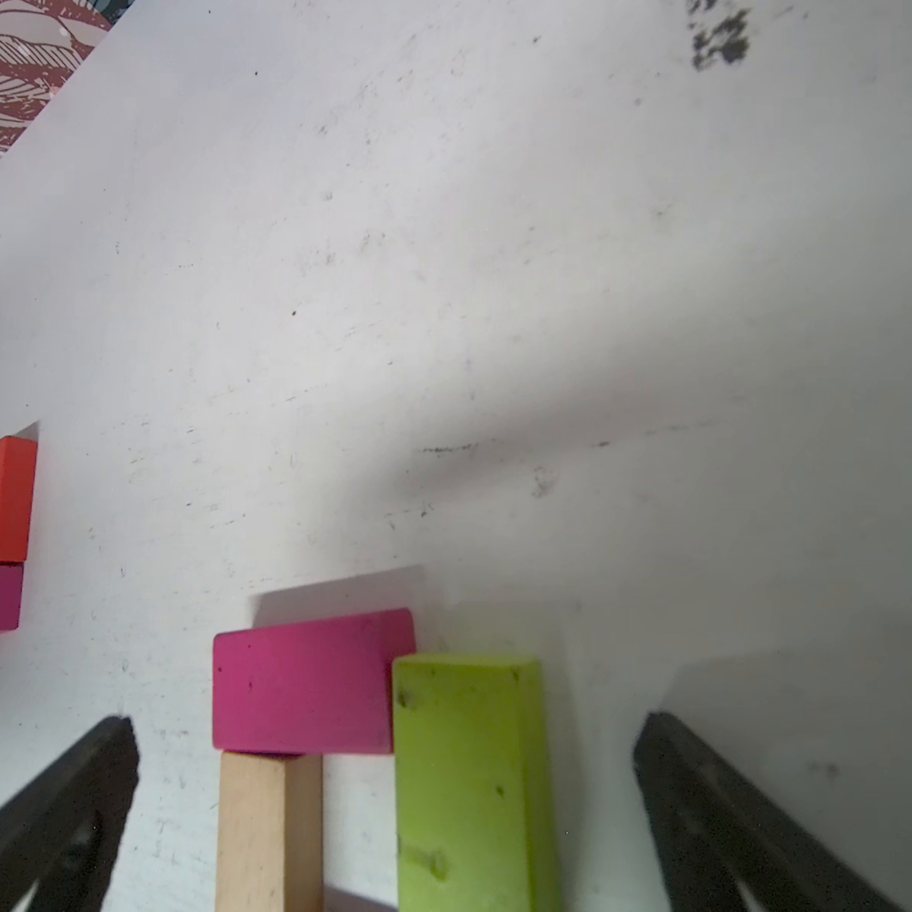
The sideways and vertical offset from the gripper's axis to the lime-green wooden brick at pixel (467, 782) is 15mm right and 12mm down.
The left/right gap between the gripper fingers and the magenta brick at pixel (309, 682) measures 20mm left.
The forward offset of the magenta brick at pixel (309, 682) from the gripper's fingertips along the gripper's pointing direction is 28mm.
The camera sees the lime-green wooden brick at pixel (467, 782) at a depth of 101mm.
